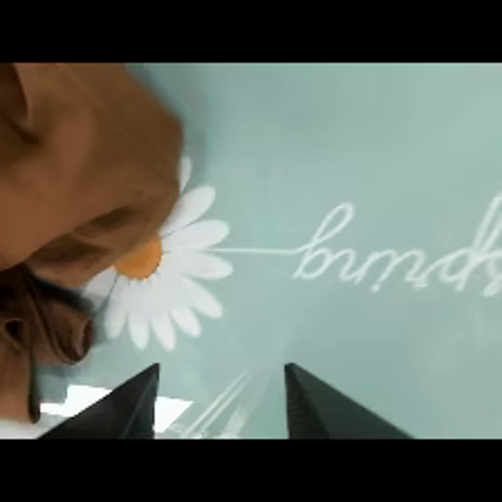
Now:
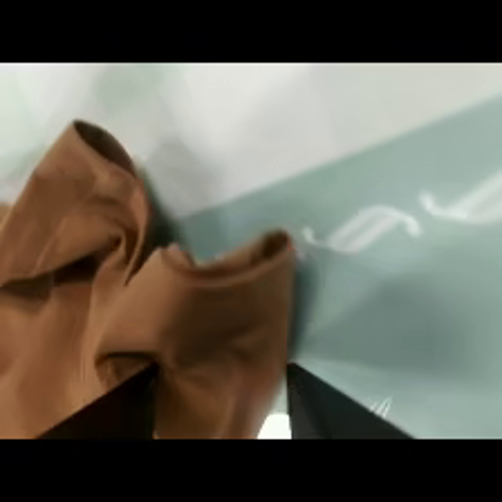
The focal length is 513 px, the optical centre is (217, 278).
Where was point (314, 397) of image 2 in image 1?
on the gripper
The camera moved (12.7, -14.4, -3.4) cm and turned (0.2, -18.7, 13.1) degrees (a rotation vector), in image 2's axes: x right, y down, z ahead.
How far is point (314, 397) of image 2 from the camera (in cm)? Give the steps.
In image 1: it moves with the camera, so can't triangulate
Depth: about 16.1 cm
